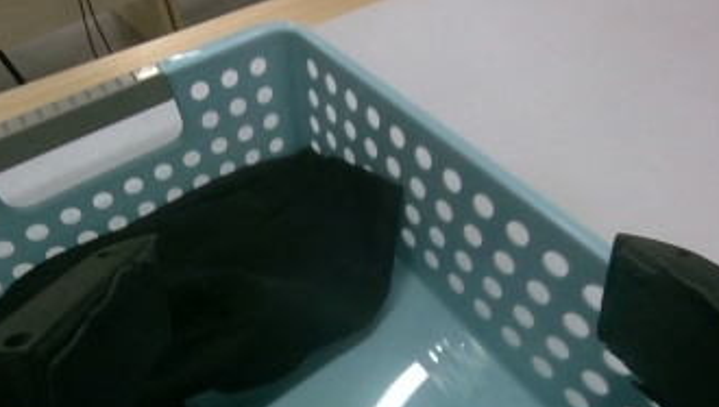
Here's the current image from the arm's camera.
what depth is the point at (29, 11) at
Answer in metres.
1.132
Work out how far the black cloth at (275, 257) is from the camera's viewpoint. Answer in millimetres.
218
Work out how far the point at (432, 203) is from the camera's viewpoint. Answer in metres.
0.185
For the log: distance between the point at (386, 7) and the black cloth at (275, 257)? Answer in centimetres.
26.7
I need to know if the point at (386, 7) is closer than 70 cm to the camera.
Yes
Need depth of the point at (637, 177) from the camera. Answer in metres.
0.274
